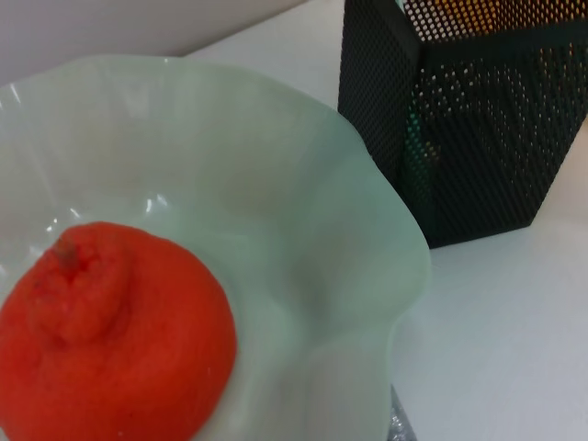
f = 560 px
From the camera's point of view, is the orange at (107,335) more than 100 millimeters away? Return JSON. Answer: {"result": true}
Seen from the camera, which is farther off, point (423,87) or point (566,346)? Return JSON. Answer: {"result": "point (566,346)"}
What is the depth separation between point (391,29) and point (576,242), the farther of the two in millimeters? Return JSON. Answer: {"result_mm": 61}
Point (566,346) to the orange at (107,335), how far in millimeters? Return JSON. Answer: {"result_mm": 171}
